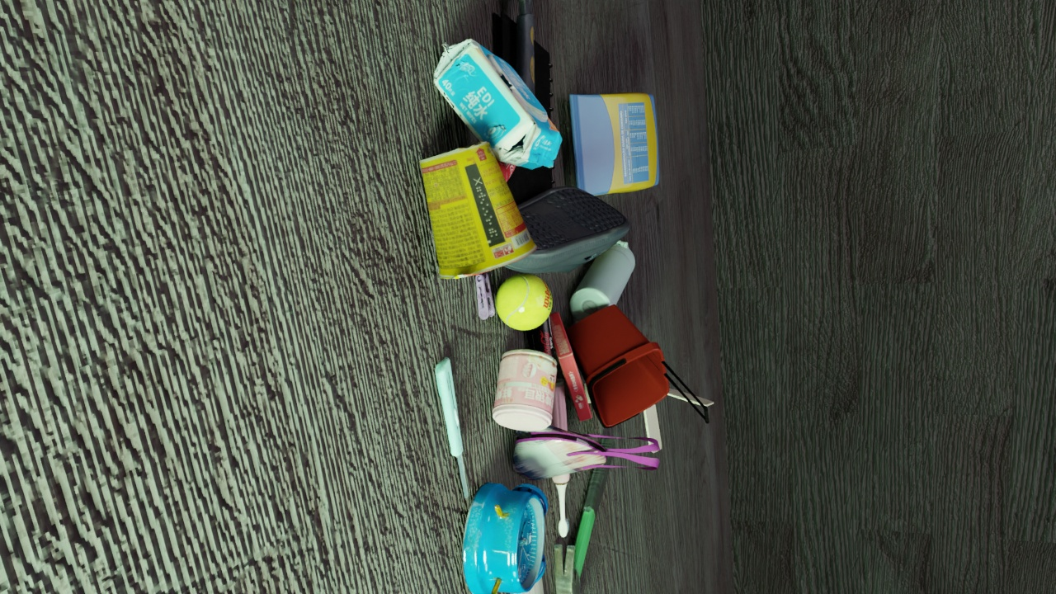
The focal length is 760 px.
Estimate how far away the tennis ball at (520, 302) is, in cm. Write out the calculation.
Endpoints: (494, 302), (552, 302)
Actual size ≈ 6.6 cm
Size in the image = 552 - 494 = 58 px
Distance = focal length × actual size / size in the image = 760 × 6.6 / 58 = 86.5 cm
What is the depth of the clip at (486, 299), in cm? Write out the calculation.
Endpoints: (479, 274), (487, 318)
Actual size ≈ 5.0 cm
Size in the image = √((487 - 479)² + (318 - 274)²) = 45 px
Distance = focal length × actual size / size in the image = 760 × 5.0 / 45 = 84.4 cm
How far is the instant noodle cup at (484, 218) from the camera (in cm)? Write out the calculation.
Endpoints: (452, 150), (490, 270)
Actual size ≈ 12.0 cm
Size in the image = √((490 - 452)² + (270 - 150)²) = 126 px
Distance = focal length × actual size / size in the image = 760 × 12.0 / 126 = 72.4 cm
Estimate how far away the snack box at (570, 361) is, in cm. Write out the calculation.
Endpoints: (551, 314), (587, 420)
Actual size ≈ 15.4 cm
Size in the image = √((587 - 551)² + (420 - 314)²) = 112 px
Distance = focal length × actual size / size in the image = 760 × 15.4 / 112 = 104.5 cm
